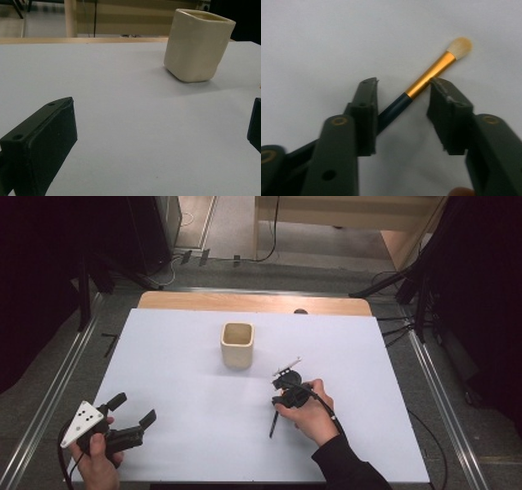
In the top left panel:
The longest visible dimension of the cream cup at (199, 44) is 139 mm.
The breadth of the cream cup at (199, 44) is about 97 mm.
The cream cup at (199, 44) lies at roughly 287 mm from the camera.
